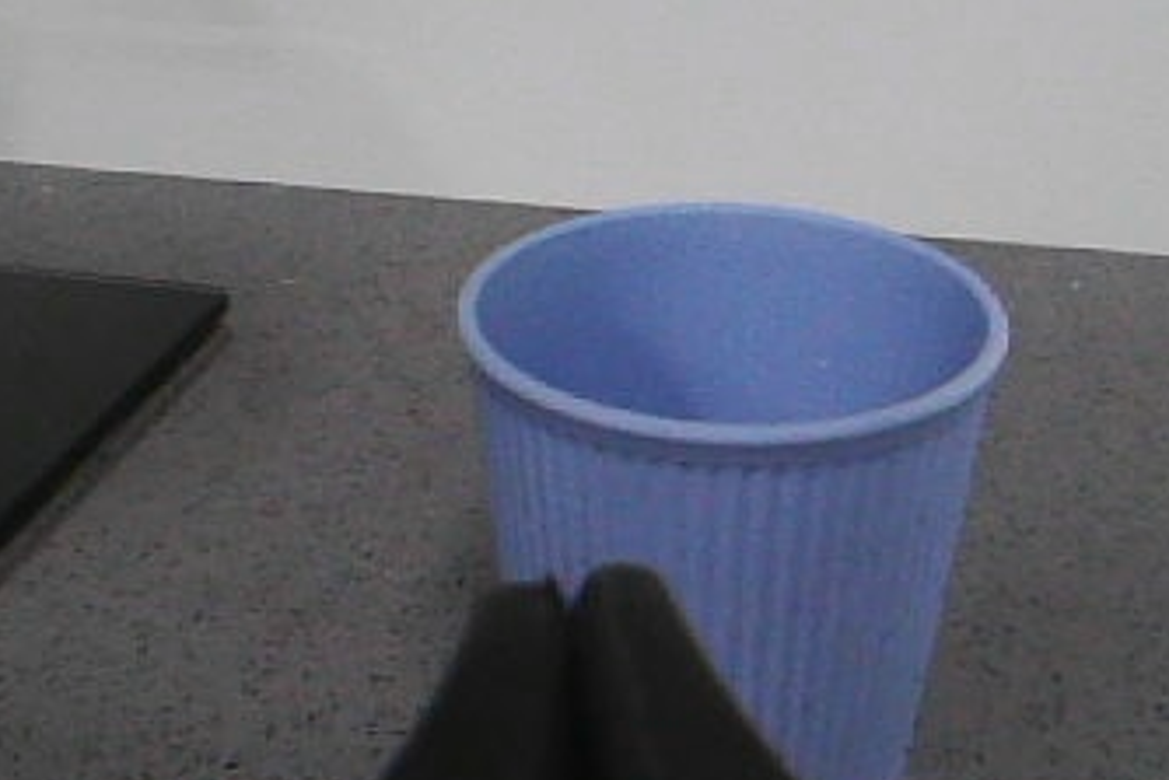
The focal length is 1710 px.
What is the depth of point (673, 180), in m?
0.579
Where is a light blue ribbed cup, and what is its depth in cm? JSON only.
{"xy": [733, 393], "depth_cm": 29.8}
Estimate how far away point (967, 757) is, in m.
0.326
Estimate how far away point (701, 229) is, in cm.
29.2
